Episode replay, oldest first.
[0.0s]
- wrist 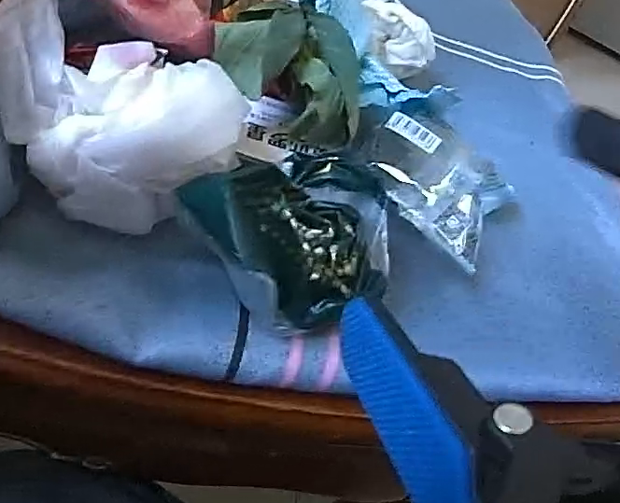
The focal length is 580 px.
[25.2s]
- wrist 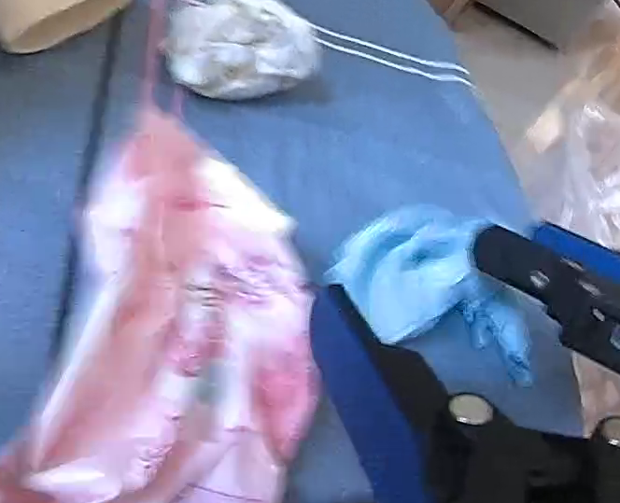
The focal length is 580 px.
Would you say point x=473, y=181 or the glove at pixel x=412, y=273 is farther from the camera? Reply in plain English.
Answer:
Point x=473, y=181, it's more distant.
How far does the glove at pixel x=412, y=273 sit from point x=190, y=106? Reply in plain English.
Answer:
5.0 in or so.
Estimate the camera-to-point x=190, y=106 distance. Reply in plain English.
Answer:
Estimated at 10.1 in.
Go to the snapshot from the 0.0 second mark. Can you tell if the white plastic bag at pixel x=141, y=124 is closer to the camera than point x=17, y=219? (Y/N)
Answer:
Y.
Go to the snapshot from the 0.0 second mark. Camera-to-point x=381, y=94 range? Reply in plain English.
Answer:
Looks like 11.4 in.
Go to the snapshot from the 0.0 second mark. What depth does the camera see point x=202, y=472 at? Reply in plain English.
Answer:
About 10.7 in.
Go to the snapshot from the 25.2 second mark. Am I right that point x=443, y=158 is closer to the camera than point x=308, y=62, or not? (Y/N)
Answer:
N.
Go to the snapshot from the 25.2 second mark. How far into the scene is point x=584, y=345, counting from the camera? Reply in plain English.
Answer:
Maybe 6.9 in.
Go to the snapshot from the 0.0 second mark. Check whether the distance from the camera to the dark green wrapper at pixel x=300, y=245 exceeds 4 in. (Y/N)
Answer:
Y.
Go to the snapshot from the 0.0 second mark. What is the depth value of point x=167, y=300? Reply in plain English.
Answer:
It's roughly 8.0 in from the lens.
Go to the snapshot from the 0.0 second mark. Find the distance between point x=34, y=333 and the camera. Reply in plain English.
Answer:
That's 7.3 in.
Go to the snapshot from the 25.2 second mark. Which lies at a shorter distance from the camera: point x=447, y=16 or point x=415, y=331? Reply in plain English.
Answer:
That would be point x=415, y=331.
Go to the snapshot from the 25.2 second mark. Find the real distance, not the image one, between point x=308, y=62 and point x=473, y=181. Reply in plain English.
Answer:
Roughly 5.2 in in a straight line.
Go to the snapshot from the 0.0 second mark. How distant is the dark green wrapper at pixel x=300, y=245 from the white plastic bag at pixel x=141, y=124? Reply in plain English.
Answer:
Close to 2.6 in.
